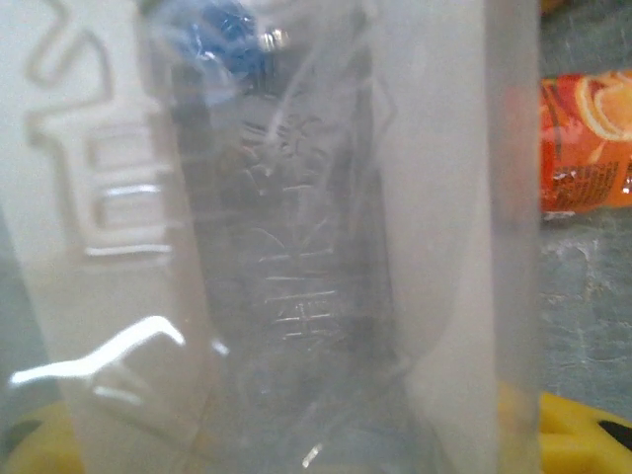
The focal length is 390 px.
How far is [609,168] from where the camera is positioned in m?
0.15

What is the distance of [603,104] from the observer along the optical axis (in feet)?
0.50

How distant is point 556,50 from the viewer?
218 millimetres

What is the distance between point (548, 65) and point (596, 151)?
0.10 meters

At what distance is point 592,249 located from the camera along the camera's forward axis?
19.9 centimetres

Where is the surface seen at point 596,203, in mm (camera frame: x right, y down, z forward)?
(116, -13, 160)

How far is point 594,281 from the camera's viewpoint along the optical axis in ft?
0.65

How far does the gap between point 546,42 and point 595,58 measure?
27mm

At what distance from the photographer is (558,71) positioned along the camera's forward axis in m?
0.22

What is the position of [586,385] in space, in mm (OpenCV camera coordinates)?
(133, 76, 191)

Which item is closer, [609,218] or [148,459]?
[148,459]

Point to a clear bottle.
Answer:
(295,276)

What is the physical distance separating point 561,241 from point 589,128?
0.238 ft

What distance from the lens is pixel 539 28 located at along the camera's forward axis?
0.22 metres

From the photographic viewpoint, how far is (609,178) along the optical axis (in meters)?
0.15
